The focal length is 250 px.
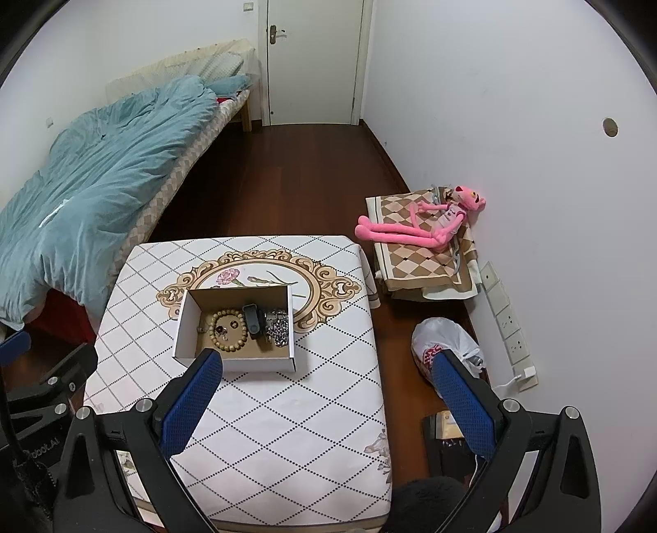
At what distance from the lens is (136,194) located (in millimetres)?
539

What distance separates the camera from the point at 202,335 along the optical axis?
0.402 metres

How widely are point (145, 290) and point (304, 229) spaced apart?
34.41 inches

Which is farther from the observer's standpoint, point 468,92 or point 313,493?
point 468,92

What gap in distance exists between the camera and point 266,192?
1406 mm

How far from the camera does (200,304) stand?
41.0 cm

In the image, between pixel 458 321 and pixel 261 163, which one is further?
pixel 261 163

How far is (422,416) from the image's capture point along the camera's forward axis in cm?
72.3

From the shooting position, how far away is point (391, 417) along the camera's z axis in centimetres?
72.4

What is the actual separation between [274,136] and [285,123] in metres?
0.327

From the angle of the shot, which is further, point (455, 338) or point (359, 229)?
point (359, 229)

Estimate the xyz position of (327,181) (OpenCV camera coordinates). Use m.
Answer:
(0.005, -0.611, 1.507)

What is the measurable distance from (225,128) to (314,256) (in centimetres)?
227.8

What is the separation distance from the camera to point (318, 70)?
1674 mm

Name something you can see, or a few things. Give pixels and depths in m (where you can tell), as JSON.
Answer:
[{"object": "pink plush toy", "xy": [447, 233], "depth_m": 0.754}, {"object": "white plastic bag", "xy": [444, 336], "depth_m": 0.758}, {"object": "table", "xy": [287, 411], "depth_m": 0.343}, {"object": "wooden bead bracelet", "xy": [229, 341]}, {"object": "open cardboard box", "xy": [185, 324], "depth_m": 0.358}, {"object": "teal duvet", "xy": [82, 185]}]

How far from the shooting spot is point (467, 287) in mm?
783

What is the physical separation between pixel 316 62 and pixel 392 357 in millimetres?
2318

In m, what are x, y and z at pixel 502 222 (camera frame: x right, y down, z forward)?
(0.560, -0.179, 0.653)
